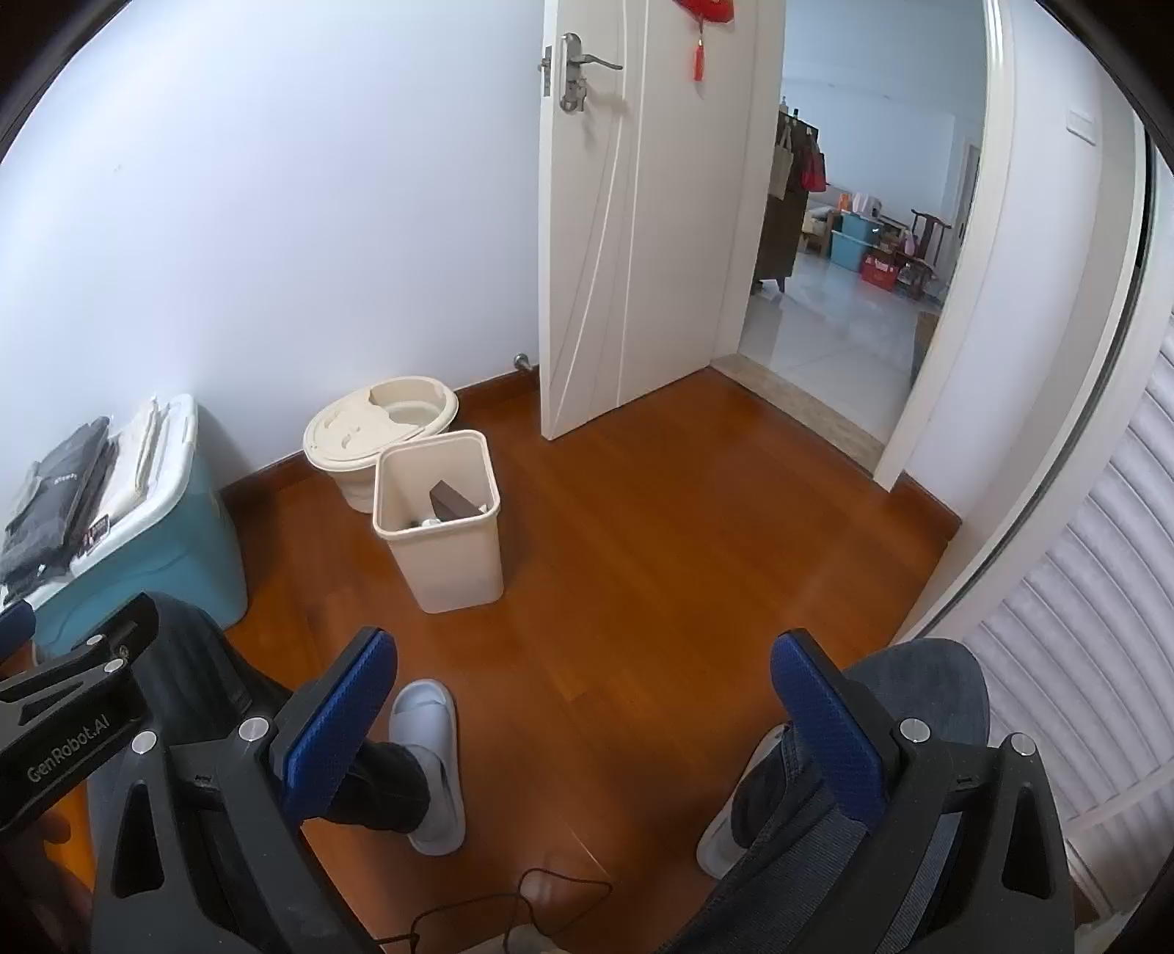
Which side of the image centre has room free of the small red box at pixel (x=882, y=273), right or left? left
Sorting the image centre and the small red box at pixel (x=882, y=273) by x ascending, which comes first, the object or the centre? the centre
